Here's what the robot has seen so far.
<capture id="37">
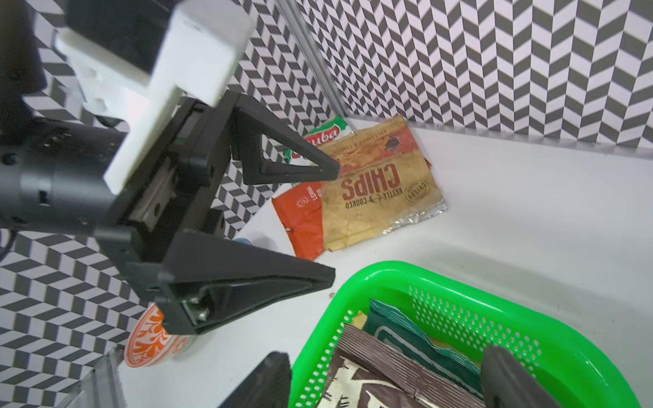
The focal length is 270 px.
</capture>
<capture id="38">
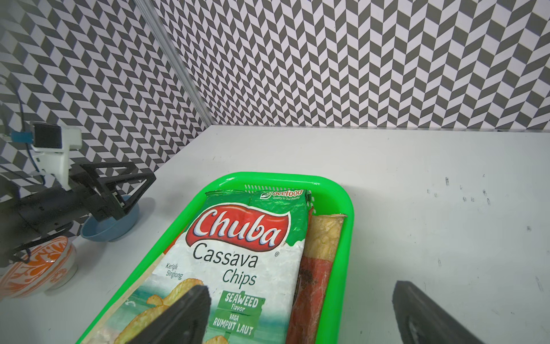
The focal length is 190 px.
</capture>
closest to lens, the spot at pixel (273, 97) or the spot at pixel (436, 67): The spot at pixel (436, 67)
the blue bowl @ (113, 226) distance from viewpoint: 42.8 centimeters
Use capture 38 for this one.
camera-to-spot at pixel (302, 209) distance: 23.9 centimeters
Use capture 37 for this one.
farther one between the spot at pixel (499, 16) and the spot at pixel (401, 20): The spot at pixel (401, 20)
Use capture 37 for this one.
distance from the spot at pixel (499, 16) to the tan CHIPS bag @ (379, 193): 29.5 centimeters
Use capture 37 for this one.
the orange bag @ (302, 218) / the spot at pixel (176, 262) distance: 41.1 centimeters
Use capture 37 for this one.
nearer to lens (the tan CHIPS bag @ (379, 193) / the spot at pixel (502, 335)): The spot at pixel (502, 335)
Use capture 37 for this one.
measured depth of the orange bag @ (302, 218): 53.6 centimeters
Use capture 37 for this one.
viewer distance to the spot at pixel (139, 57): 10.7 centimeters
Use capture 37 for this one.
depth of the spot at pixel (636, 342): 22.1 centimeters
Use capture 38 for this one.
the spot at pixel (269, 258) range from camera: 21.1 centimeters
